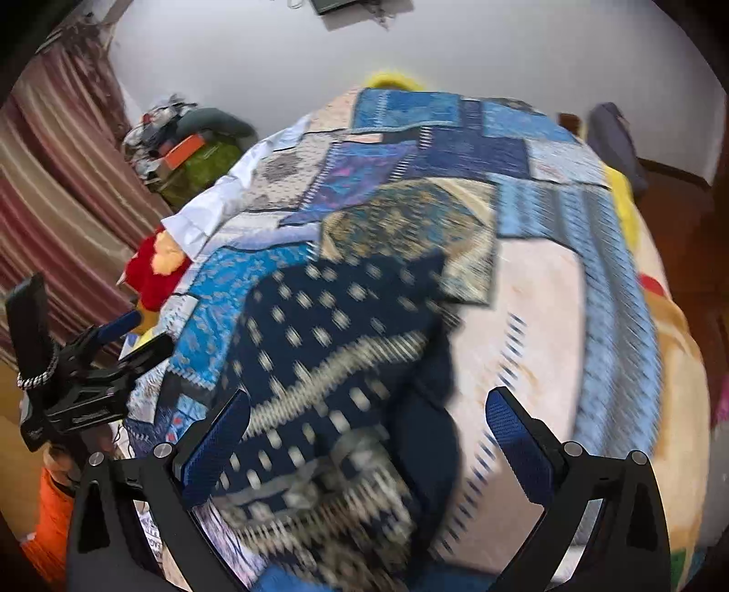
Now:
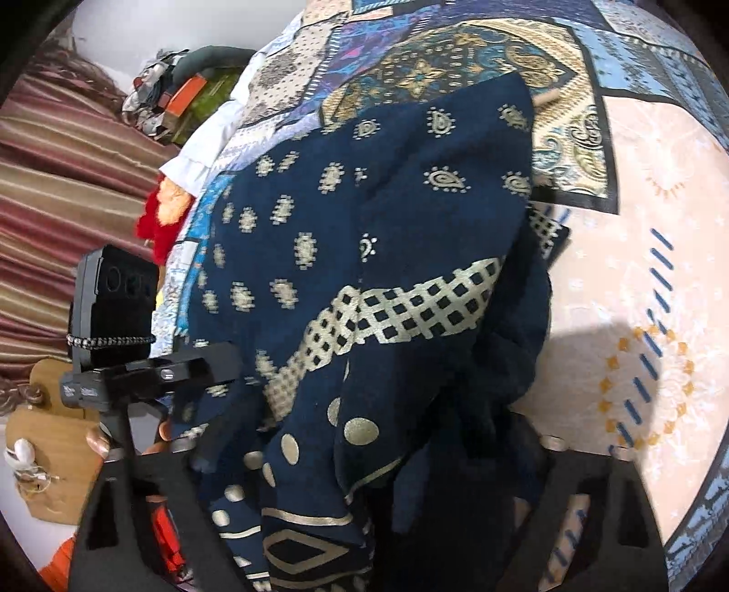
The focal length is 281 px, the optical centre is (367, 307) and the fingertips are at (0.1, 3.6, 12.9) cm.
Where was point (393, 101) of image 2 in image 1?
[375, 235]
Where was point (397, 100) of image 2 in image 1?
[378, 235]
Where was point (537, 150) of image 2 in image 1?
[451, 277]
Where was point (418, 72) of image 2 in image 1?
[393, 218]
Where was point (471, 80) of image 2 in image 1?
[424, 231]
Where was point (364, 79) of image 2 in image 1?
[357, 211]
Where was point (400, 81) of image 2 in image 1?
[381, 221]
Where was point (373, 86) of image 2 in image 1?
[363, 220]
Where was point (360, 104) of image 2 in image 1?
[352, 230]
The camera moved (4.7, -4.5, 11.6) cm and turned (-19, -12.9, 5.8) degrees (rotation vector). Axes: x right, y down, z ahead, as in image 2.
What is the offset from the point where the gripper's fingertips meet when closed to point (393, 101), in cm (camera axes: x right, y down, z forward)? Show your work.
Same point in image 1: (375, 235)
Lens distortion: too large to triangulate
Depth: about 16.4 cm
Right of the camera: about 1.9 cm
Down from the camera: about -15.0 cm
Offset = (right, down, depth) - fingertips = (1.9, -15.0, 16.4) - (0.1, 3.6, 12.9) = (1.8, -18.6, 3.5) cm
Between the fingers? no
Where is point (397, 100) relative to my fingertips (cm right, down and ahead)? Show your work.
Same point in image 1: (378, 235)
Lens distortion: too large to triangulate
Depth: about 16.2 cm
Right of the camera: about 2.2 cm
Down from the camera: about -15.0 cm
Offset = (right, down, depth) - fingertips = (2.2, -15.0, 16.2) - (0.1, 3.6, 12.9) = (2.1, -18.6, 3.3) cm
Between the fingers? no
